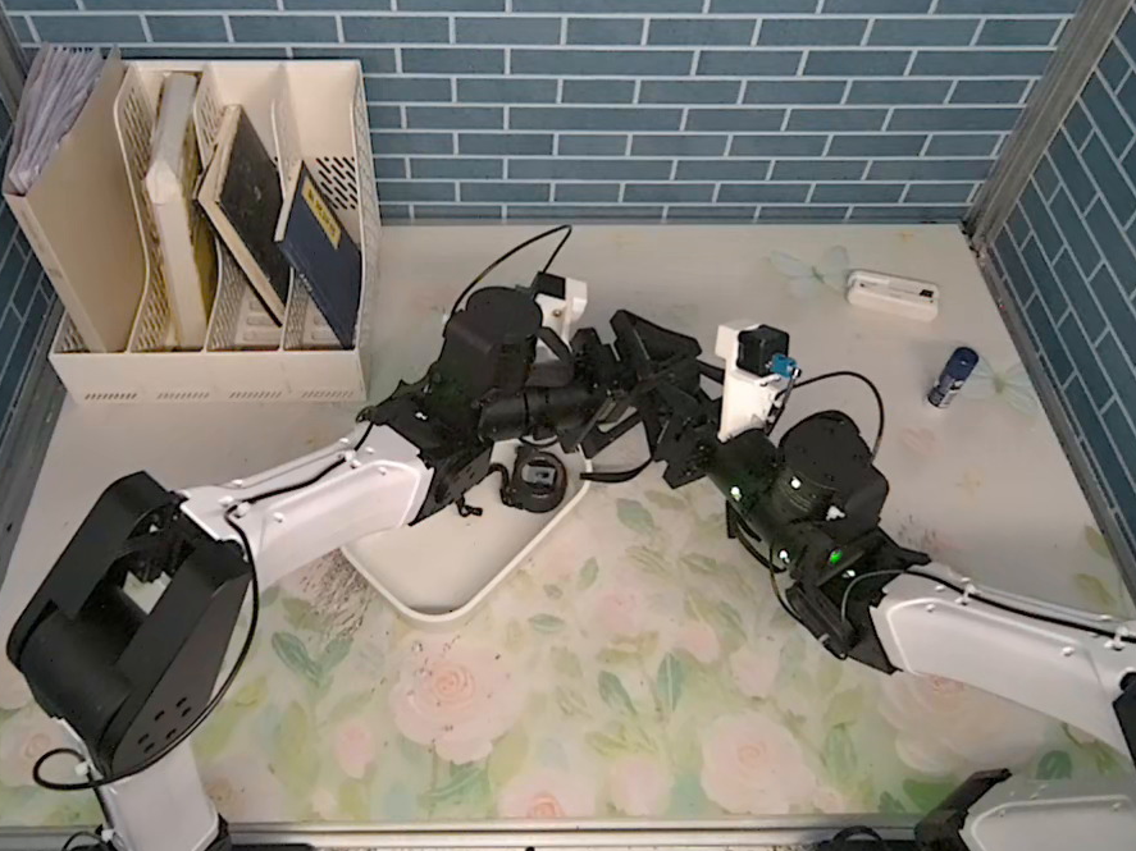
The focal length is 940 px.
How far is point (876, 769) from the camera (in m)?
0.821
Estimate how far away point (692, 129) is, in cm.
115.9
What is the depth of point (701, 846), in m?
0.790
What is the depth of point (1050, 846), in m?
0.577
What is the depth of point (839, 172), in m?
1.212
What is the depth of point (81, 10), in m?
1.029
